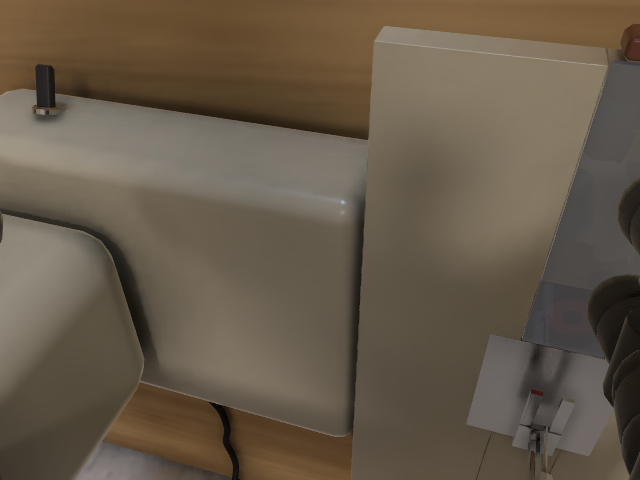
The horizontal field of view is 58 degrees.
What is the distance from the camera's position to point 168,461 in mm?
605

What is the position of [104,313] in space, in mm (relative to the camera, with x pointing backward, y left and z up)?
(-282, 106, -36)

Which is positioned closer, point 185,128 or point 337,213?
point 337,213

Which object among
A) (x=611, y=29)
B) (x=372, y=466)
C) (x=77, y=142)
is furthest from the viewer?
(x=372, y=466)

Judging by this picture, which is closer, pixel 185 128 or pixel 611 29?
pixel 611 29

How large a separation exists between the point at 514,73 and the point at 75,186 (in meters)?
0.207

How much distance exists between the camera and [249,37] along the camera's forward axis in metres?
0.281

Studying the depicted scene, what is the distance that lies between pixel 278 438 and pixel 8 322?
1.044 ft

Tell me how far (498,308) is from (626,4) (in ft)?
0.426

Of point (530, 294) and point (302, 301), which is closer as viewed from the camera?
point (530, 294)

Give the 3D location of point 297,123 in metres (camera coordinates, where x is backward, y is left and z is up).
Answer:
(-0.302, 0.012, 0.061)

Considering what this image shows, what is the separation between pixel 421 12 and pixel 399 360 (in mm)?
162

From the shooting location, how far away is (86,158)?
0.273m

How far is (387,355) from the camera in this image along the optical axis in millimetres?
286

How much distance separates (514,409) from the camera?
0.281 metres

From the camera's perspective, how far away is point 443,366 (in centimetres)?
27.8

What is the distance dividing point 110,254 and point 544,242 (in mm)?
209

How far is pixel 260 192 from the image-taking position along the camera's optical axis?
252 millimetres

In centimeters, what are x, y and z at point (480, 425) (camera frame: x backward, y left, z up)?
(-29.7, -8.3, -9.6)

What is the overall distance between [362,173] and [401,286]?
0.175 feet

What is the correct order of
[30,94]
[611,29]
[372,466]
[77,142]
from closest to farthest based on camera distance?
[611,29] → [77,142] → [30,94] → [372,466]

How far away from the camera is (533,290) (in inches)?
9.19

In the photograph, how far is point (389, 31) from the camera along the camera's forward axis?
197 millimetres
